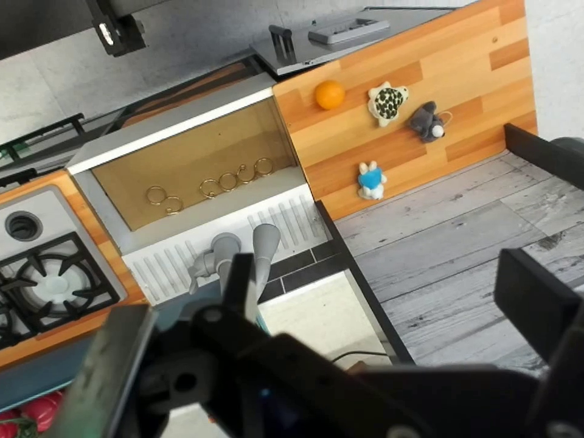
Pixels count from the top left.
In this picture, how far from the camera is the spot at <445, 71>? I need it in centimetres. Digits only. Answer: 72.9
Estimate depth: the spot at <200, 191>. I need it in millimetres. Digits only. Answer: 790
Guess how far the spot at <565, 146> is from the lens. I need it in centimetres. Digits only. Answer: 75.7
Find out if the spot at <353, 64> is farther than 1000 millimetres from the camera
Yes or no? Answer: No.
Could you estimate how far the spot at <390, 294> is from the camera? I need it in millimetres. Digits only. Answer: 639
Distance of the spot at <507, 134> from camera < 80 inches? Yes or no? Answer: Yes.
